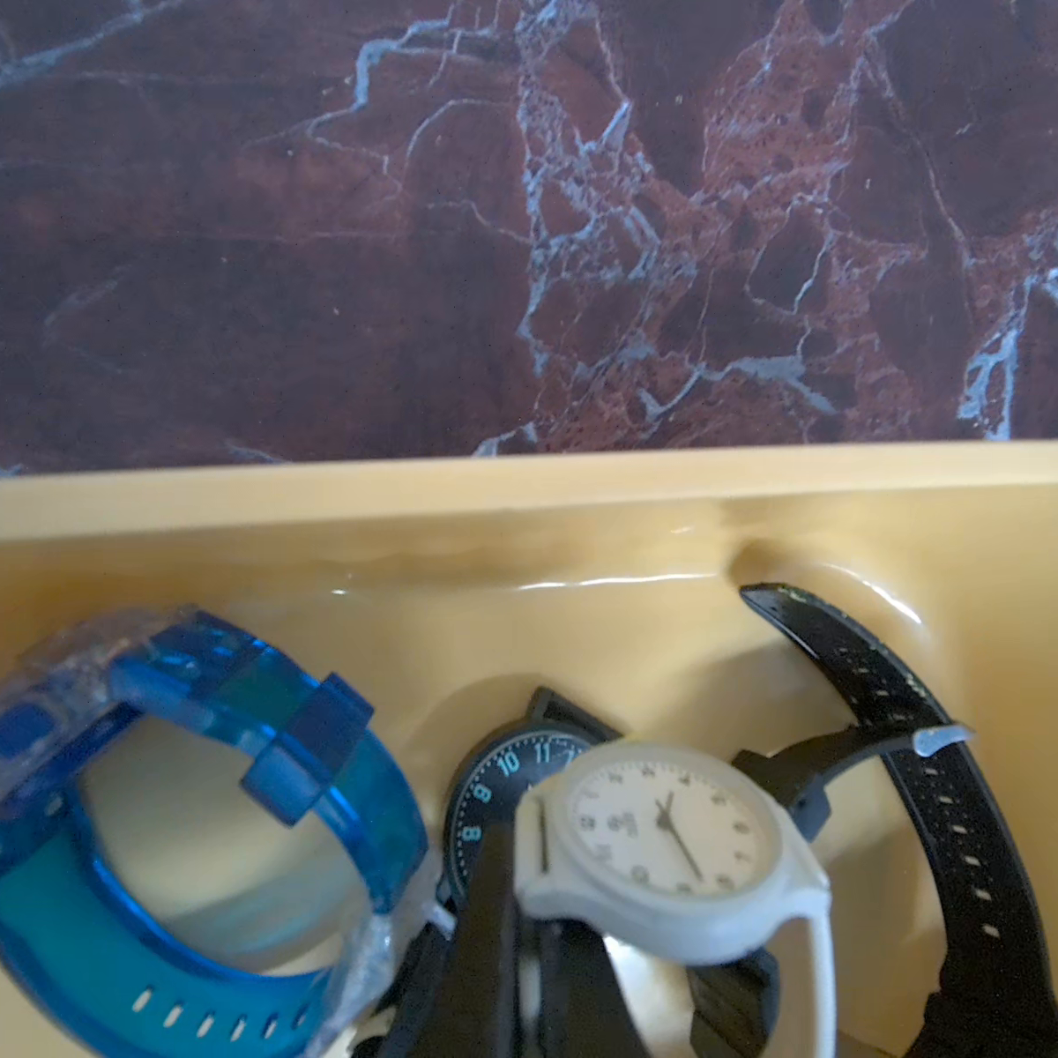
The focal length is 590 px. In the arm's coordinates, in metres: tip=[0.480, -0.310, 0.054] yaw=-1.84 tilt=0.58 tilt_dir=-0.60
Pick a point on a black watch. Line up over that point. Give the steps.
Black watch: pixel (990, 1016)
Where the gripper would land: (511, 802)
Offset right in the picture ≈ 0.101 m
Offset up in the picture ≈ -0.046 m
Picture right, in the arm's axes = (cos(yaw), sin(yaw)) = (cos(-1.84), sin(-1.84)) = (-0.266, -0.964)
Picture up, in the arm's axes = (-sin(yaw), cos(yaw)) = (0.964, -0.266)
Move = offset right × picture right + offset up × picture up = 0.101 × (-0.266, -0.964) + (-0.046) × (0.964, -0.266) = (-0.071, -0.085) m
New position = tip + move = (0.480, -0.310) + (-0.071, -0.085) = (0.409, -0.395) m
Distance to move = √((-0.071)² + (-0.085)²) = 0.111 m
Lined up before moving (within 0.02 m)? 0.111 ≥ 0.02, so no
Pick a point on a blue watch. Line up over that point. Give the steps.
Blue watch: pixel (120, 982)
Where the gripper would land: (511, 802)
Offset right in the picture ≈ -0.069 m
Offset up in the picture ≈ -0.023 m
Picture right, in the arm's axes = (cos(yaw), sin(yaw)) = (cos(-1.84), sin(-1.84)) = (-0.266, -0.964)
Picture up, in the arm's axes = (-sin(yaw), cos(yaw)) = (0.964, -0.266)
Move = offset right × picture right + offset up × picture up = -0.069 × (-0.266, -0.964) + (-0.023) × (0.964, -0.266) = (-0.004, 0.073) m
New position = tip + move = (0.480, -0.310) + (-0.004, 0.073) = (0.476, -0.237) m
Distance to move = √((-0.004)² + 0.073²) = 0.073 m
Lined up before moving (within 0.02 m)? 0.073 ≥ 0.02, so no
